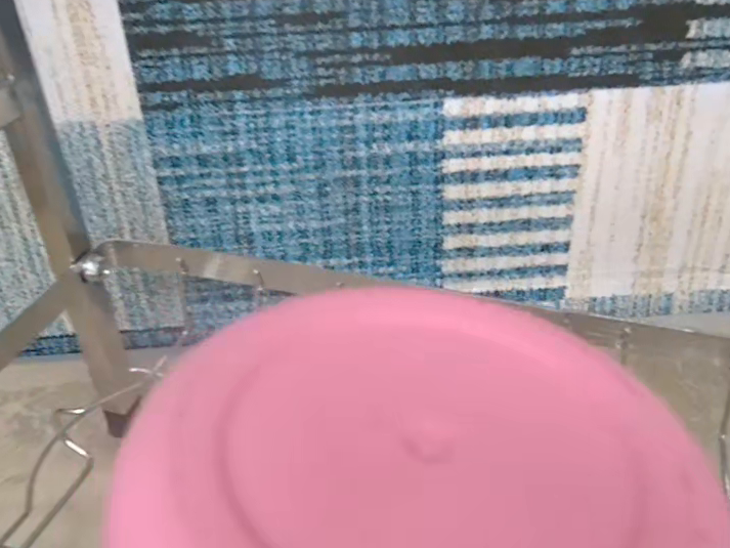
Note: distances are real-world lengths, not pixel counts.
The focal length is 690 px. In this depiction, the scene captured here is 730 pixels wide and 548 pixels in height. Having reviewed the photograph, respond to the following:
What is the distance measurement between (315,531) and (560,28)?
0.30 metres

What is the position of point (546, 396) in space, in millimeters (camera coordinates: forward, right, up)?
(72, 19, -12)

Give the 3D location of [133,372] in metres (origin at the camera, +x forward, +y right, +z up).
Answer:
(0.305, -0.101, -0.041)

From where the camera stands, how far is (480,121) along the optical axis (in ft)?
1.09

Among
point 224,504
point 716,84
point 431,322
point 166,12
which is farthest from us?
point 716,84

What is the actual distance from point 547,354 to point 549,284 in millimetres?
312

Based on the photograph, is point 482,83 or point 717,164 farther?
point 717,164

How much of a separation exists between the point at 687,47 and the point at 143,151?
25.8 centimetres

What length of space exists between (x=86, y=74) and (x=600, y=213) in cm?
25.8

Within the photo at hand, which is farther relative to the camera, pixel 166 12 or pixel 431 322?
pixel 166 12

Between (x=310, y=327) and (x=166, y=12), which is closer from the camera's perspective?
(x=310, y=327)

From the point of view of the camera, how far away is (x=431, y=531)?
0.06 meters

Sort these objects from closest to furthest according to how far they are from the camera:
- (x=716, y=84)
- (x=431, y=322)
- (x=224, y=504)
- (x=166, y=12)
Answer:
1. (x=224, y=504)
2. (x=431, y=322)
3. (x=166, y=12)
4. (x=716, y=84)

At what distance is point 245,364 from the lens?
7.2 cm

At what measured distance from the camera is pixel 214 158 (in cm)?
33.8

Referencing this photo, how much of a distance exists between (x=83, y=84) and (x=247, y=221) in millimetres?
95

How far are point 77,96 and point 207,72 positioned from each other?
6.1 cm

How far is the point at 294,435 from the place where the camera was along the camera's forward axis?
0.07 metres

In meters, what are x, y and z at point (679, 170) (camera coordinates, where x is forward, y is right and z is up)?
(0.346, 0.159, 0.049)

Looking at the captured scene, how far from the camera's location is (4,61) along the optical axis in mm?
222

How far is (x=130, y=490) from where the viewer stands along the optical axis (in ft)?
0.20

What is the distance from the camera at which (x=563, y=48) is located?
315mm

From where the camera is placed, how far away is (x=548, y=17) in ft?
1.01
